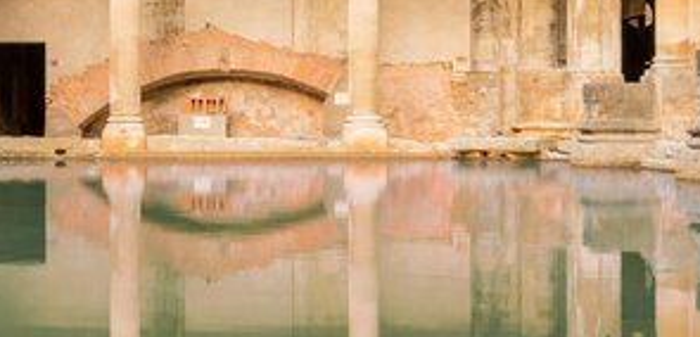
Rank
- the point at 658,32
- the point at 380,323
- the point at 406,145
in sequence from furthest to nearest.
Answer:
the point at 406,145 > the point at 658,32 > the point at 380,323

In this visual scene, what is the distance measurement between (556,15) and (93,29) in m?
10.5

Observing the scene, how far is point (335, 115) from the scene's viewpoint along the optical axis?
27810mm

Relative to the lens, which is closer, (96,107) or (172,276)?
(172,276)

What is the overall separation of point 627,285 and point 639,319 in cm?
99

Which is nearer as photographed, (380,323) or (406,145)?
(380,323)

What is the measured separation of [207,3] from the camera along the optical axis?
92.6 ft

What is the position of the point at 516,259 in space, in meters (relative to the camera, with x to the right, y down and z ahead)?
(0.93, 0.51, 7.06)

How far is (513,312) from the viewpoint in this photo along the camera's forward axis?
205 inches

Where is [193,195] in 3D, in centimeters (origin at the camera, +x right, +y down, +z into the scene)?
(-163, 28, 1286)

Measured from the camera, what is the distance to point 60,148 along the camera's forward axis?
23.0m

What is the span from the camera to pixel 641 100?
19.2 meters

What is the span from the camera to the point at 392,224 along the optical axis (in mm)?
9362

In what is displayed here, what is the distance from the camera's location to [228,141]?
80.2 feet

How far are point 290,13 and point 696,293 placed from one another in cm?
2314

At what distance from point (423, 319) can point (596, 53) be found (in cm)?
1862

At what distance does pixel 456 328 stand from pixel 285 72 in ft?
76.3

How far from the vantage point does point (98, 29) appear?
1112 inches

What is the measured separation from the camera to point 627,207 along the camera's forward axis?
36.5 ft

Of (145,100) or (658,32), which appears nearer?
(658,32)

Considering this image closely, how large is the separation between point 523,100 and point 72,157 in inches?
414

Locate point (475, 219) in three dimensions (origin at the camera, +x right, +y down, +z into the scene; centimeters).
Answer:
(99, 40, 994)

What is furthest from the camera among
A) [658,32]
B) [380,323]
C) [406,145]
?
[406,145]
